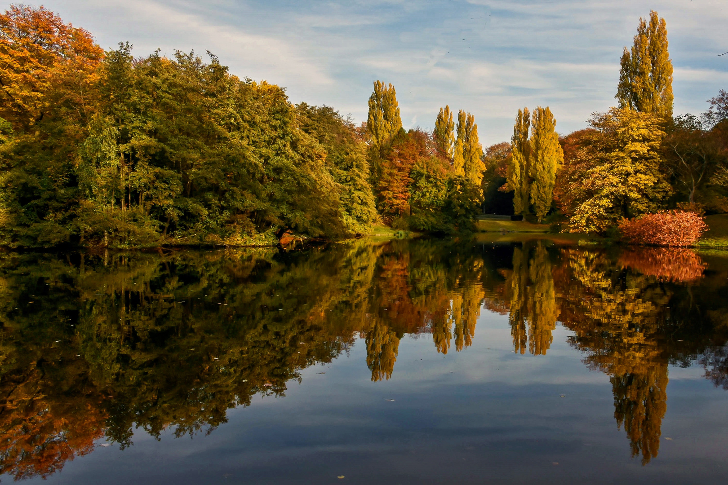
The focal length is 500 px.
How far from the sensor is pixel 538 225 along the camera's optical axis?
63969 mm

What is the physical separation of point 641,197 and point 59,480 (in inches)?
1525

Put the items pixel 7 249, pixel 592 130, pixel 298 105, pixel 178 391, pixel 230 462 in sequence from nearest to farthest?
pixel 230 462, pixel 178 391, pixel 7 249, pixel 298 105, pixel 592 130

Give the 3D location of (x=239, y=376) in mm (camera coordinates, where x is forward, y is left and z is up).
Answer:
(6488, 1620, -1749)

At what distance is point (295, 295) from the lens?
1263 cm

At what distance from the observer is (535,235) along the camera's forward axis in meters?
51.9

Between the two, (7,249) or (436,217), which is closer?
(7,249)

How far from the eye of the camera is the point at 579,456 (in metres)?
4.43

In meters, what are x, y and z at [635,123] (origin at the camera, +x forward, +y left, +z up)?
(34.88, -19.00, 8.36)

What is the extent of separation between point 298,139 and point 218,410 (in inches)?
1053

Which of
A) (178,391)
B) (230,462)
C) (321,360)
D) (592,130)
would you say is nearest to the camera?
(230,462)

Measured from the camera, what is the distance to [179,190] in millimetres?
26828

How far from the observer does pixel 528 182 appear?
6353 cm

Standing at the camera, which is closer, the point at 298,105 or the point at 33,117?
the point at 33,117

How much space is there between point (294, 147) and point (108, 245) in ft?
40.0

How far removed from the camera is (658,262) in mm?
22375

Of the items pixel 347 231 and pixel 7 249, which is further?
pixel 347 231

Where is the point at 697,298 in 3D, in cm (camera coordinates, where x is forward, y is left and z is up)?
(1248, -836, -140)

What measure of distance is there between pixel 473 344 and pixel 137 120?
23.4 metres

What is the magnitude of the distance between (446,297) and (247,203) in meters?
18.0

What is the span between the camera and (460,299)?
1261 centimetres

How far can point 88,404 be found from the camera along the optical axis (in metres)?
5.55

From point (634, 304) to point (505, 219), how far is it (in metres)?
64.4
